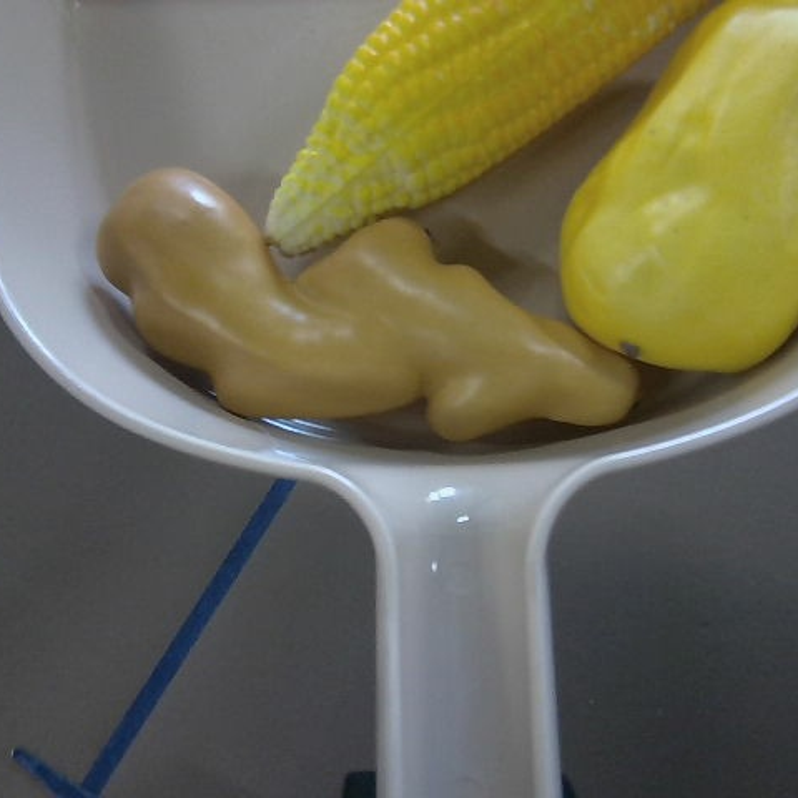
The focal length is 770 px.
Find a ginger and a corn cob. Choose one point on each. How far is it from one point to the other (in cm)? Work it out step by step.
Ginger: at (381, 328), depth ≈ 16.3 cm
Corn cob: at (456, 82), depth ≈ 17.1 cm
Difference in the image plane ≈ 5.8 cm
Depth difference = 17.1 − 16.3 = 0.8 cm
Distance = √(difference in the image plane² + depth difference²) = √(5.8² + 0.8²) = 5.9 cm
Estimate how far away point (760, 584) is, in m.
0.412
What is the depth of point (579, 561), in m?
0.404
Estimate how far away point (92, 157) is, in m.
0.197
